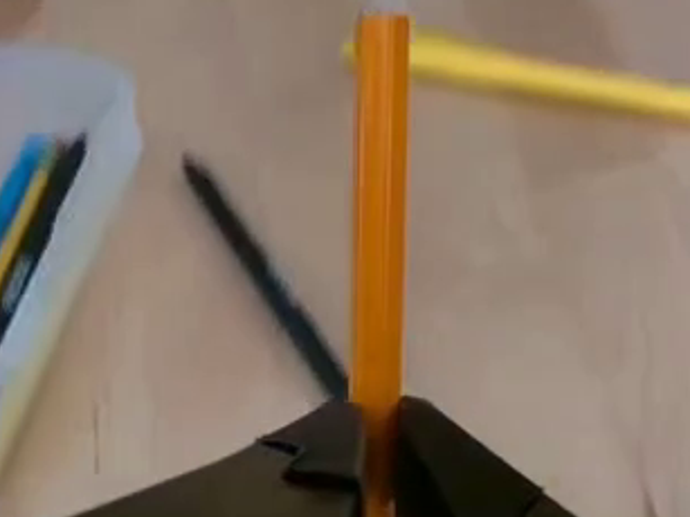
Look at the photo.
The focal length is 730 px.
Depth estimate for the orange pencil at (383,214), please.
9.3 centimeters
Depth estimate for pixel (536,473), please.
21.6 centimeters
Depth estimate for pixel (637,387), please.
22.7 centimeters
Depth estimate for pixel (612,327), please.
23.7 centimeters
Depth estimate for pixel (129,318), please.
25.4 centimeters
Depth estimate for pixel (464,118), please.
28.4 centimeters
